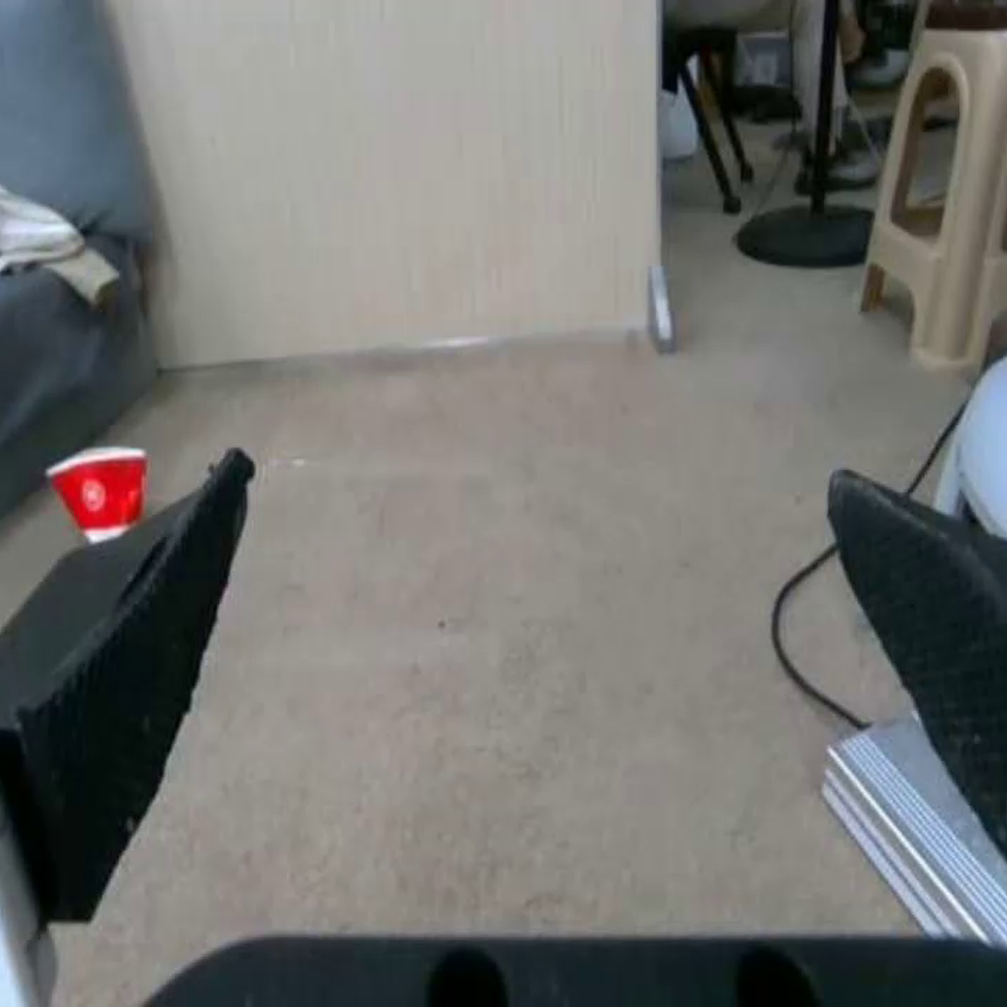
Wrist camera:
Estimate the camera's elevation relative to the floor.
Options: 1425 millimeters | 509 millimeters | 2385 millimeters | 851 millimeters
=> 509 millimeters
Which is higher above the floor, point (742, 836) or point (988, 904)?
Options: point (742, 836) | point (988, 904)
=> point (988, 904)
